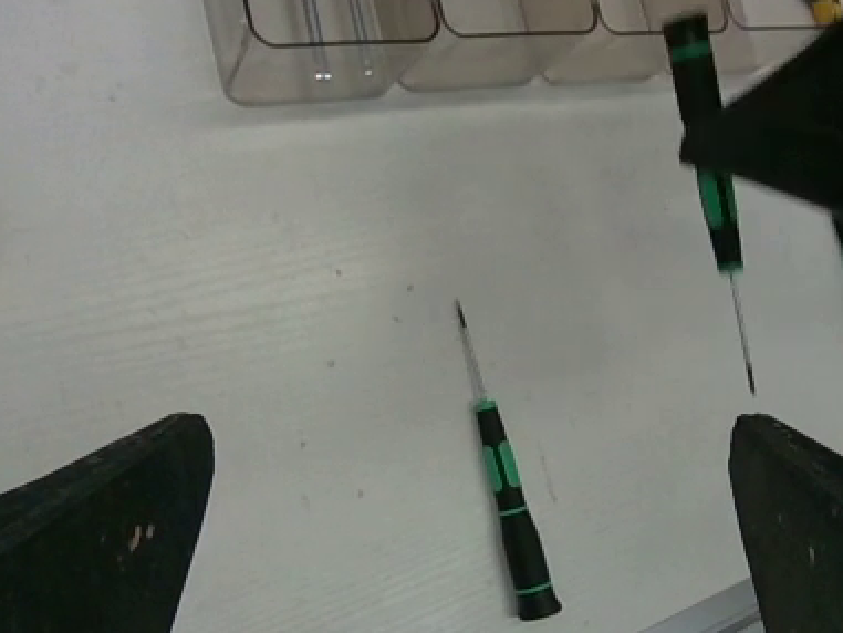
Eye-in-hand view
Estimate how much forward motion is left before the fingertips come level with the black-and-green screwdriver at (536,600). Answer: 6.5 cm
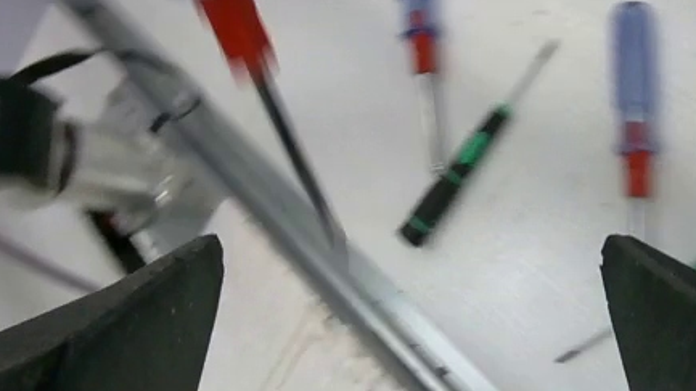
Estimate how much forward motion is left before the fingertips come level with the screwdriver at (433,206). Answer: 14.4 cm
